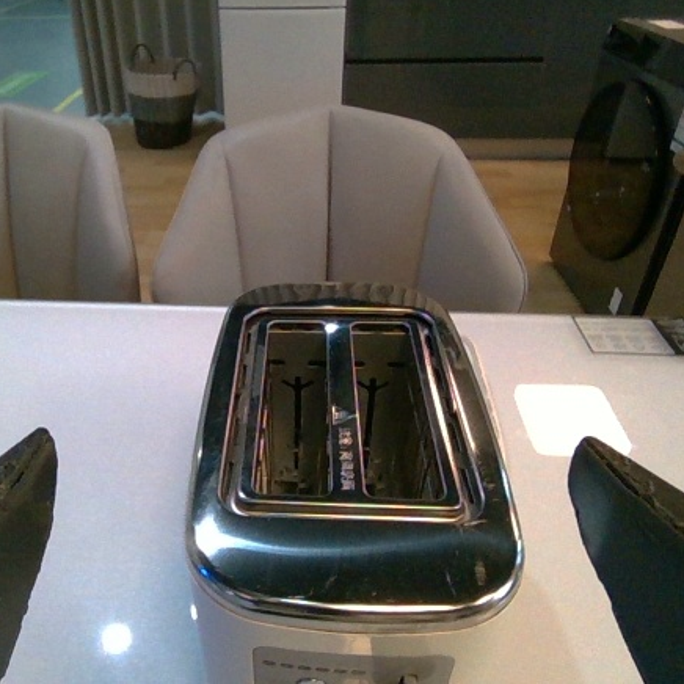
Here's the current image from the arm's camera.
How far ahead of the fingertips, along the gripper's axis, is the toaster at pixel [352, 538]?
4.2 in
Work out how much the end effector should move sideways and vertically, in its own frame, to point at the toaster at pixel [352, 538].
Right 1.2 in, down 5.8 in
